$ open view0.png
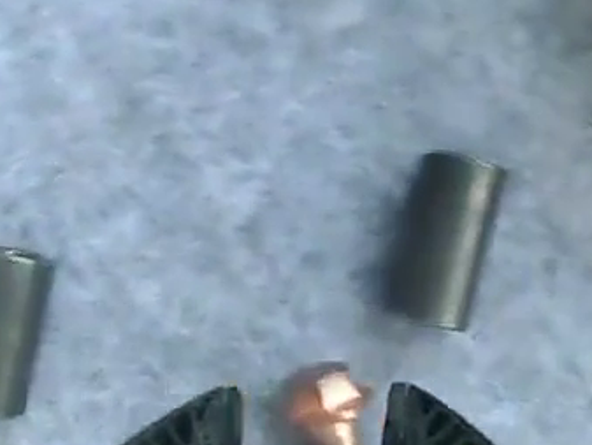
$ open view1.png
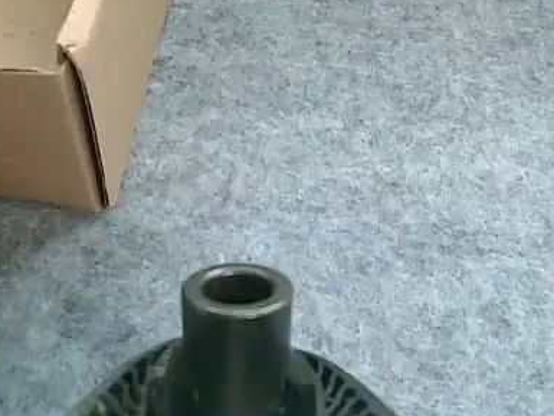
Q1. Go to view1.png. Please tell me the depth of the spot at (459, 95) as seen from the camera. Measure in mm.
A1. 242 millimetres

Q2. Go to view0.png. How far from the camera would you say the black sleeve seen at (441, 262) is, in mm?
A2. 165 millimetres

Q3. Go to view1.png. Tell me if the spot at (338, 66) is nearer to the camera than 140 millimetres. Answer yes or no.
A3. no

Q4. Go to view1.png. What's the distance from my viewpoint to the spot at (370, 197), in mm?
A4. 212 millimetres

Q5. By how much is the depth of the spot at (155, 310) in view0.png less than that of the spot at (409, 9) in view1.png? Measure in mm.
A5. 83 millimetres

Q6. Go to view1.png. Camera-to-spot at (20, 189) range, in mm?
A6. 186 millimetres

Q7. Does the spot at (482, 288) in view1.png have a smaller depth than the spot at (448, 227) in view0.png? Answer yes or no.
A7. no

